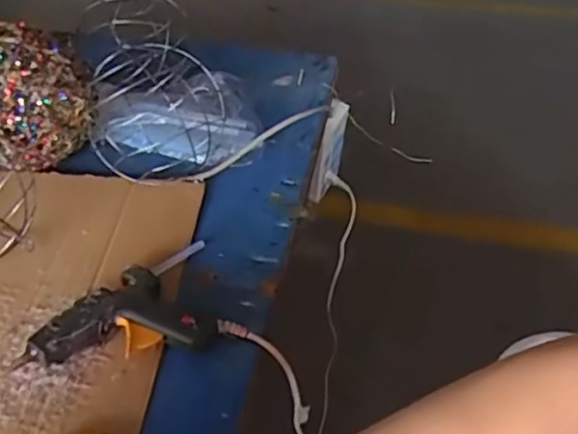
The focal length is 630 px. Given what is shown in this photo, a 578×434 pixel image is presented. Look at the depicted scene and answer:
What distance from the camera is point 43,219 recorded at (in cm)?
66.1

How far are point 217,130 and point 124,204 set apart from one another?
17.1 centimetres

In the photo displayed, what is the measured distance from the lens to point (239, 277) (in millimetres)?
599

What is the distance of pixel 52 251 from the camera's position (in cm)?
63.5

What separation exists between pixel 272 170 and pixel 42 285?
0.279m

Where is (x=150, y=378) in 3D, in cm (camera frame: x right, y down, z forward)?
(-11.2, 13.0, 51.5)

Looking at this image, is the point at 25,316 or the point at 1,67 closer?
the point at 25,316

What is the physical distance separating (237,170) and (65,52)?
0.231m

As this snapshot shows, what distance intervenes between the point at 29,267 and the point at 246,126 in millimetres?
313

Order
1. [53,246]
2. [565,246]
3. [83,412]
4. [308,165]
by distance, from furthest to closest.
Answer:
[565,246], [308,165], [53,246], [83,412]

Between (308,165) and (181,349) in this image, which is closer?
(181,349)

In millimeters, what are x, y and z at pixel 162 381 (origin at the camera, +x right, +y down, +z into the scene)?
(-102, 133, 515)

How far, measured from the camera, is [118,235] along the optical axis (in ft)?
2.109

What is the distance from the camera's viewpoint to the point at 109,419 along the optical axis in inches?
19.28

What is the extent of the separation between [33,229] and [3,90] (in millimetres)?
144

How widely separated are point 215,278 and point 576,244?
1657 millimetres

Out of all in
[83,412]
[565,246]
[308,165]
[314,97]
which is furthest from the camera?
[565,246]

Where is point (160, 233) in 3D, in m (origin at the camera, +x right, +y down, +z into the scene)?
(-0.131, 0.017, 0.641)

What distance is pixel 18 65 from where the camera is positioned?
651mm

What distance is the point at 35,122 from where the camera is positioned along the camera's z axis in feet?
2.170

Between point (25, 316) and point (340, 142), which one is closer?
point (25, 316)

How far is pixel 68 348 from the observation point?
0.509 metres

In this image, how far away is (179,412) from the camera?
492mm
